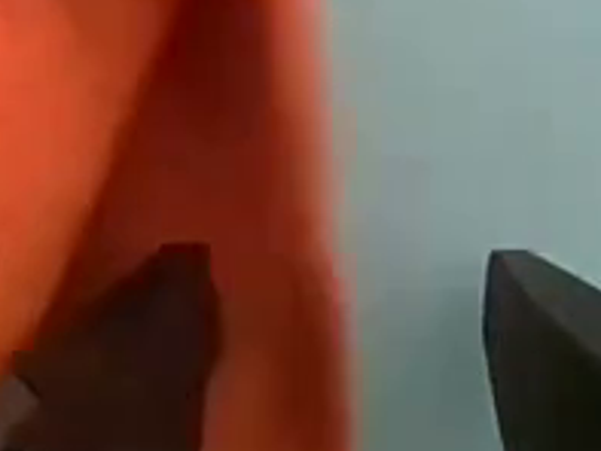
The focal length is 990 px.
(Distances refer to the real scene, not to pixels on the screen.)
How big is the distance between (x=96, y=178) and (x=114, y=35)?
0.049ft

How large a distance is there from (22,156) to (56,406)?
3.5 cm

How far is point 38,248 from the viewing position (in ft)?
0.32

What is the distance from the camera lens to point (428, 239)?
11.9cm

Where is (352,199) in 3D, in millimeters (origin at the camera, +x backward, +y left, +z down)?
(-117, -6, -3)

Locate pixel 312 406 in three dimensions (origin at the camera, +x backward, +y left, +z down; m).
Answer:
(-0.105, -0.001, 0.018)

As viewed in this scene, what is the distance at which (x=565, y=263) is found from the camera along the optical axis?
122 mm

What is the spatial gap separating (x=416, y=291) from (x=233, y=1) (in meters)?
0.04

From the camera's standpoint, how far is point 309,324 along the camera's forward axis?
4.13 inches

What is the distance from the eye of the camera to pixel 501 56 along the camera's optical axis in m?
0.12

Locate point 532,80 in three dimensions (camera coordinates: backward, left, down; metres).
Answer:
(-0.123, -0.029, -0.018)

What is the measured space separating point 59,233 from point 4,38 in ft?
0.07

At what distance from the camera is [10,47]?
3.80 inches

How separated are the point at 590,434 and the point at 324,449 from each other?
0.03m

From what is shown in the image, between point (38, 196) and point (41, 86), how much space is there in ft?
0.04

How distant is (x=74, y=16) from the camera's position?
9.9 centimetres

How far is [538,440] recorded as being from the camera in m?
0.09

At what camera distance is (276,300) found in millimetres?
105
